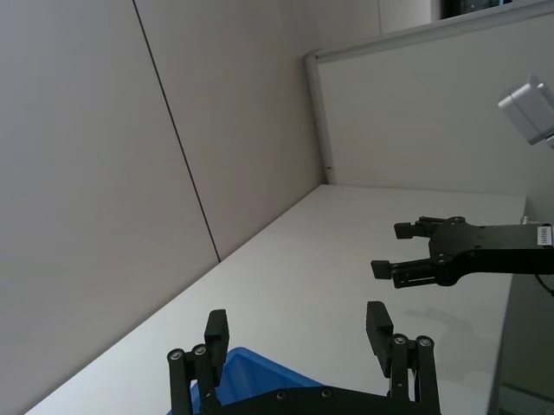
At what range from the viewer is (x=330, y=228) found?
2.446 feet

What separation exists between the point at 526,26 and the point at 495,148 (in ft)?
0.719

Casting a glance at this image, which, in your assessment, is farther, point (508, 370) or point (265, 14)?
point (508, 370)

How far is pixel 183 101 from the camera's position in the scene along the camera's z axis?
608 mm

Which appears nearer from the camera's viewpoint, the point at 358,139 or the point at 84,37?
the point at 84,37

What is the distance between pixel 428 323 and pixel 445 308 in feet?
0.133

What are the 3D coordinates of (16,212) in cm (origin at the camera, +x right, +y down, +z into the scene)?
(-32.9, 1.2, 42.4)

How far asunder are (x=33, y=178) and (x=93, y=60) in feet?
0.609

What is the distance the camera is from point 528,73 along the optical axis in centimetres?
60.3

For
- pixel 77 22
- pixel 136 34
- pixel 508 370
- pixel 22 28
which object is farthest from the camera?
pixel 508 370

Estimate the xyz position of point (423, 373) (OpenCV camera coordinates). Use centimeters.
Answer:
(6.1, 7.2, 14.2)

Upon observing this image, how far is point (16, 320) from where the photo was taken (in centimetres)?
43.1

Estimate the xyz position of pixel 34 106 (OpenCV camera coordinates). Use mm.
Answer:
(-313, -123, 432)

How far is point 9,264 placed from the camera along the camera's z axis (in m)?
0.422

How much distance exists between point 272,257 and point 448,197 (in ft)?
1.363

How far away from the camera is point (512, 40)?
0.596 metres

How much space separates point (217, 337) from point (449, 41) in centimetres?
71.3

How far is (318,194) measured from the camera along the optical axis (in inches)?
36.89

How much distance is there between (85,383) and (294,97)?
0.723 meters

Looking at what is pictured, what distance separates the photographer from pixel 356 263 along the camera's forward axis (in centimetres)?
61.2

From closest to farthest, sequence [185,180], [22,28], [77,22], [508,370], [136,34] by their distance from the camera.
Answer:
[22,28]
[77,22]
[136,34]
[185,180]
[508,370]

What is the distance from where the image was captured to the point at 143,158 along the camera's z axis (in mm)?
554

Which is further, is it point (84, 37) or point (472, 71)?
point (472, 71)
